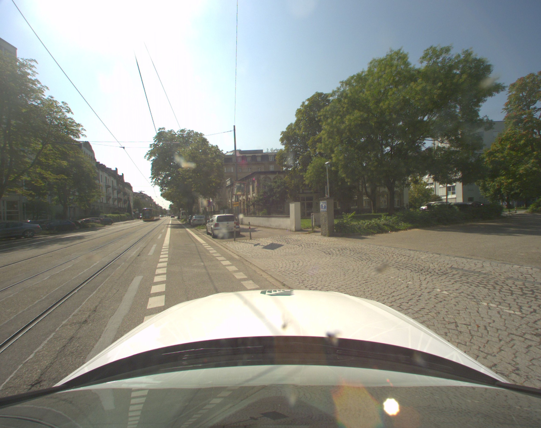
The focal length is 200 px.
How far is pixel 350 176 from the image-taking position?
15387 mm

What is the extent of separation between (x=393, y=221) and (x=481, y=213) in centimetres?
1055

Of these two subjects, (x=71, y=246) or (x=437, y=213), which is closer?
(x=71, y=246)

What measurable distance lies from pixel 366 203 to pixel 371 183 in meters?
21.7

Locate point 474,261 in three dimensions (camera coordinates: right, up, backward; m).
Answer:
(4.82, -1.15, -4.87)

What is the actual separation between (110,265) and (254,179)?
1183 inches

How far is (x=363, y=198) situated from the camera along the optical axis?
3405 cm

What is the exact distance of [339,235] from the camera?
32.9 feet

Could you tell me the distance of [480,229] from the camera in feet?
35.2

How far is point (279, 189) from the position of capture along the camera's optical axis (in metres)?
26.4

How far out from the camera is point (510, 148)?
20777 millimetres

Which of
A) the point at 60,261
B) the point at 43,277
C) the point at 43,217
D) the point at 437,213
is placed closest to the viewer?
the point at 43,277

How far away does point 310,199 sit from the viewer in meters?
34.9

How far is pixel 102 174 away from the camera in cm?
6335

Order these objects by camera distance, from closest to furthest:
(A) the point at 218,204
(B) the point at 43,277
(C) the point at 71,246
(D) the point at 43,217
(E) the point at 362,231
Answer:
1. (B) the point at 43,277
2. (E) the point at 362,231
3. (C) the point at 71,246
4. (D) the point at 43,217
5. (A) the point at 218,204

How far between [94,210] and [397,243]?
58369 mm

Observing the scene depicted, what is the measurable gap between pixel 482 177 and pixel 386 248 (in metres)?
17.5

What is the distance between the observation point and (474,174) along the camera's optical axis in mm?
14716

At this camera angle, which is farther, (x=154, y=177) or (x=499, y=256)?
(x=154, y=177)

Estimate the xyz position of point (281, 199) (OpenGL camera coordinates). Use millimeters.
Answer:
(943, 1798, -26689)

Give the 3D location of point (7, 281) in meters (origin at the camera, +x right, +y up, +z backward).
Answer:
(-6.28, -1.59, -4.76)

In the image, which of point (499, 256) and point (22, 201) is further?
point (22, 201)

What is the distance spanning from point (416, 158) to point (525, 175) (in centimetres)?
1812
